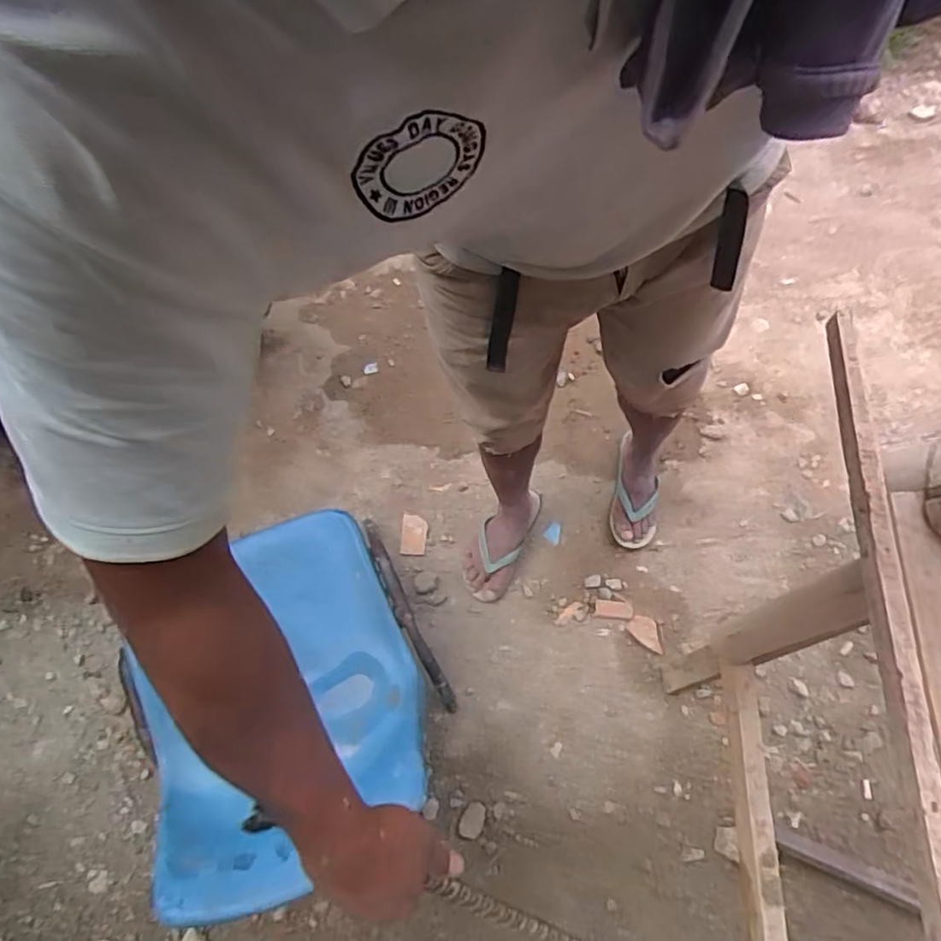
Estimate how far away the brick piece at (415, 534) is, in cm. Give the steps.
Endpoints: (416, 515), (411, 556)
Actual size ≈ 9.1 cm
Apparent size = √((416 - 411)² + (556 - 515)²) = 41 px
Focal length ≈ 610 px
Depth = focal length × actual size / apparent size = 610 × 9.1 / 41 = 135.4 cm
